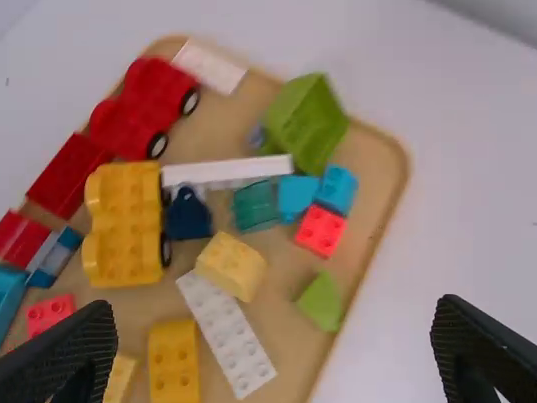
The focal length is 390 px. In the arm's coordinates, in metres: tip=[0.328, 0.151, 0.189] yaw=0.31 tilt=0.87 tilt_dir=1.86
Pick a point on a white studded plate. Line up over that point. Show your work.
White studded plate: at (226, 334)
Going straight down, the gripper lands at: (266, 340)
Gap right in the image: about -0.029 m
Gap up in the image: about 0.004 m
Image right, in the arm's axes = (cos(yaw), sin(yaw)) = (cos(0.31), sin(0.31)) = (0.952, 0.305)
Image up, in the arm's axes = (-sin(yaw), cos(yaw)) = (-0.305, 0.952)
Move = gap right * image right + gap up * image up = -0.029 * (0.952, 0.305) + 0.004 * (-0.305, 0.952) = (-0.029, -0.005) m
Goal = tip + move = (0.328, 0.151) + (-0.029, -0.005) = (0.299, 0.146) m
Distance to move = sqrt((-0.029)^2 + (-0.005)^2) = 0.029 m
Lined up before moving (within 0.02 m)? 0.029 >= 0.02, so no
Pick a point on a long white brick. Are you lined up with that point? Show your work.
Long white brick: at (226, 171)
Going straight down, the gripper lands at: (266, 340)
Gap right in the image: about -0.031 m
Gap up in the image: about 0.119 m
Image right, in the arm's axes = (cos(yaw), sin(yaw)) = (cos(0.31), sin(0.31)) = (0.952, 0.305)
Image up, in the arm's axes = (-sin(yaw), cos(yaw)) = (-0.305, 0.952)
Move = gap right * image right + gap up * image up = -0.031 * (0.952, 0.305) + 0.119 * (-0.305, 0.952) = (-0.066, 0.104) m
Goal = tip + move = (0.328, 0.151) + (-0.066, 0.104) = (0.262, 0.255) m
Distance to move = sqrt((-0.066)^2 + 0.104^2) = 0.123 m
Lined up (within 0.02 m)? 0.123 >= 0.02, so no
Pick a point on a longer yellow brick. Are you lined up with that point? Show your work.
Longer yellow brick: at (176, 368)
Going straight down, the gripper lands at: (266, 340)
Gap right in the image: about -0.063 m
Gap up in the image: about -0.019 m
Image right, in the arm's axes = (cos(yaw), sin(yaw)) = (cos(0.31), sin(0.31)) = (0.952, 0.305)
Image up, in the arm's axes = (-sin(yaw), cos(yaw)) = (-0.305, 0.952)
Move = gap right * image right + gap up * image up = -0.063 * (0.952, 0.305) + (-0.019) * (-0.305, 0.952) = (-0.054, -0.037) m
Goal = tip + move = (0.328, 0.151) + (-0.054, -0.037) = (0.274, 0.114) m
Distance to move = sqrt((-0.054)^2 + (-0.037)^2) = 0.065 m
Lined up (within 0.02 m)? 0.065 >= 0.02, so no
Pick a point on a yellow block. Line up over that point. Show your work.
Yellow block: at (231, 267)
Going straight down, the gripper lands at: (266, 340)
Gap right in the image: about -0.026 m
Gap up in the image: about 0.049 m
Image right, in the arm's axes = (cos(yaw), sin(yaw)) = (cos(0.31), sin(0.31)) = (0.952, 0.305)
Image up, in the arm's axes = (-sin(yaw), cos(yaw)) = (-0.305, 0.952)
Move = gap right * image right + gap up * image up = -0.026 * (0.952, 0.305) + 0.049 * (-0.305, 0.952) = (-0.040, 0.039) m
Goal = tip + move = (0.328, 0.151) + (-0.040, 0.039) = (0.288, 0.190) m
Distance to move = sqrt((-0.040)^2 + 0.039^2) = 0.056 m
Lined up before moving (within 0.02 m)? 0.056 >= 0.02, so no
